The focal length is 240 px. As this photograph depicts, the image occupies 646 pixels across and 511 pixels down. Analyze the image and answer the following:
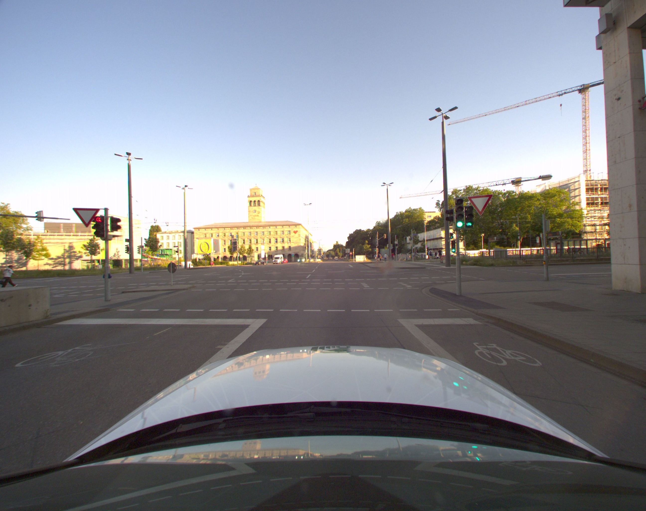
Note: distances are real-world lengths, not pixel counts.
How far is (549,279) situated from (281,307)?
554 inches

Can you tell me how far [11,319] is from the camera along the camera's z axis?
5.26m

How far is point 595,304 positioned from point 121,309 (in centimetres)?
1432

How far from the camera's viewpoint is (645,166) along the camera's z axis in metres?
8.36

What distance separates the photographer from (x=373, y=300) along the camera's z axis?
8.75 m

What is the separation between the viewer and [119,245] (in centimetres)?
6176

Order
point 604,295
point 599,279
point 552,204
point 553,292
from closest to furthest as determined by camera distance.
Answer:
point 604,295
point 553,292
point 599,279
point 552,204

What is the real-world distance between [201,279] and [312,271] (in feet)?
32.9

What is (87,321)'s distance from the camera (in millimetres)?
6088

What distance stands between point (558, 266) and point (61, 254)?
93477 millimetres

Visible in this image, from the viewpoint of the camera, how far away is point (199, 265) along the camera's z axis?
69655mm

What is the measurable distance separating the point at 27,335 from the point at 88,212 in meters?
6.10

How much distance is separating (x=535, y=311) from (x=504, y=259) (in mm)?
27117

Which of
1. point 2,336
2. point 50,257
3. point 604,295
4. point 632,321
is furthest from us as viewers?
point 50,257

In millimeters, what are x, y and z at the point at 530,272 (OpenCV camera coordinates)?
(14560, 1287, 17357)

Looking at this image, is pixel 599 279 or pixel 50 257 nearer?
pixel 599 279

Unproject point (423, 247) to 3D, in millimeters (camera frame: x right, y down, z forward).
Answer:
(27746, -1988, 69591)

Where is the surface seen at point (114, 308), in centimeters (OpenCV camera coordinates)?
(-683, 172, 774)

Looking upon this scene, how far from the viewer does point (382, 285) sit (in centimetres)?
1281

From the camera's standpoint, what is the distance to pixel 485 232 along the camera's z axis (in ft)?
242

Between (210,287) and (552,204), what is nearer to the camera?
(210,287)

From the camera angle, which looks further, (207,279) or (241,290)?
(207,279)

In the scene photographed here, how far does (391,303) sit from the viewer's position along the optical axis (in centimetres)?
817
